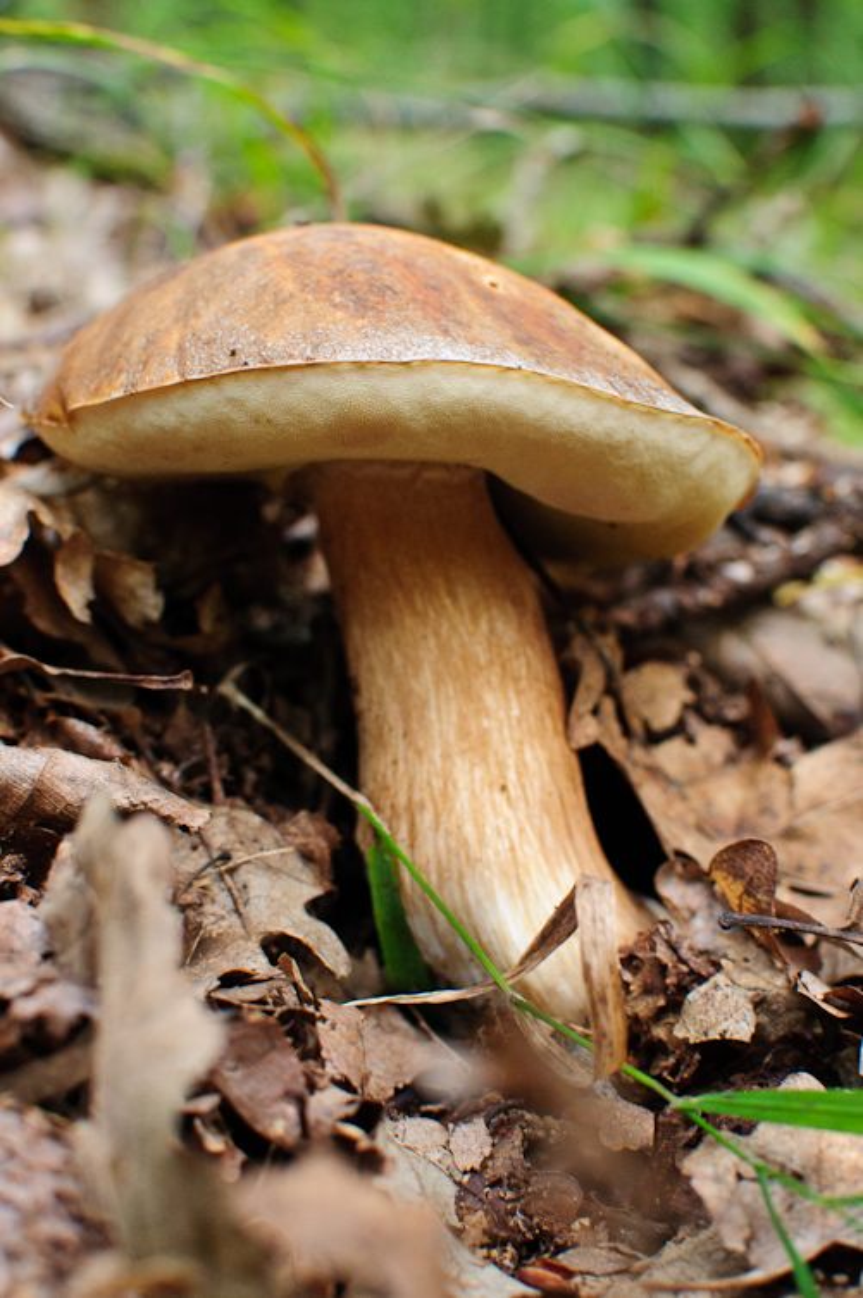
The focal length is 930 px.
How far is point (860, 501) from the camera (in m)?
0.226
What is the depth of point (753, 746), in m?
0.188
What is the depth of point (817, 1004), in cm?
12.6
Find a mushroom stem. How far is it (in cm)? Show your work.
Pixel: (462, 715)
Endpoints: (379, 462), (550, 1009)
Span in pixels = √((550 - 379)² + (1009 - 462)²) = 573 px
Actual span ≈ 9.6 cm
Depth = focal length · actual span / span in pixels = 930 · 9.6 / 573 = 15.6 cm
